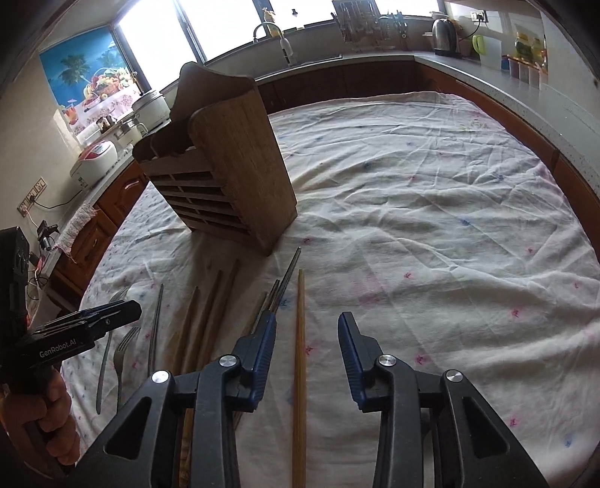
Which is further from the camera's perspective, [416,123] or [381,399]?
[416,123]

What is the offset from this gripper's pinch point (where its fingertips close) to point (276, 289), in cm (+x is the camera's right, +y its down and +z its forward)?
(-2.4, -1.0, 5.7)

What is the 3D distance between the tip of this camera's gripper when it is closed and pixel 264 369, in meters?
0.047

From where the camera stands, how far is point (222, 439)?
44 mm

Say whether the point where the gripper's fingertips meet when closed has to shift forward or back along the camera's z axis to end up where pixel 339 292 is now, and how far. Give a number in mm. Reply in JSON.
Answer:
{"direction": "forward", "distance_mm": 41}

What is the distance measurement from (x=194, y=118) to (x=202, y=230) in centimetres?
16.8

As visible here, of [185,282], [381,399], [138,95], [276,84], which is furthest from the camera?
[138,95]

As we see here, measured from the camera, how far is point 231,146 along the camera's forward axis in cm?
14.3

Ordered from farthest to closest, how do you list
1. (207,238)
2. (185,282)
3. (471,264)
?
1. (207,238)
2. (185,282)
3. (471,264)

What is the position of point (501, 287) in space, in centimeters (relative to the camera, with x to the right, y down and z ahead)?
(14.7, 2.3, 12.6)

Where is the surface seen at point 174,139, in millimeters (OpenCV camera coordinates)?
(-114, -102, 158)

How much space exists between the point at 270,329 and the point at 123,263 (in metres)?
0.342

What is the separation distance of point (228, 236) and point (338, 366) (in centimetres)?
16.2

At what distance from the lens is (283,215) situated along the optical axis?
218mm

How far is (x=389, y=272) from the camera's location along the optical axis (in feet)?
0.546

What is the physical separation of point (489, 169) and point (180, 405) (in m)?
0.340

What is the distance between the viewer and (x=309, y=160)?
29.5 centimetres

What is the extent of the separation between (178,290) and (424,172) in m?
0.298

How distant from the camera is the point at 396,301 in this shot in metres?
0.152

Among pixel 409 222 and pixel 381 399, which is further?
pixel 409 222

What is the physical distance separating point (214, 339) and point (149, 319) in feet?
0.332

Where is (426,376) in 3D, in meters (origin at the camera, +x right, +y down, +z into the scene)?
(0.048, 0.047, 0.073)

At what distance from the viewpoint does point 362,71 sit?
0.799 m

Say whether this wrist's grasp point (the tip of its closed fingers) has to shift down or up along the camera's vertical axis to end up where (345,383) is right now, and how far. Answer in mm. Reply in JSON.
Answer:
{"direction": "down", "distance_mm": 43}

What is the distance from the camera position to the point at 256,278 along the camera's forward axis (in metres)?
0.200

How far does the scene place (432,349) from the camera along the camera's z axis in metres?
0.124
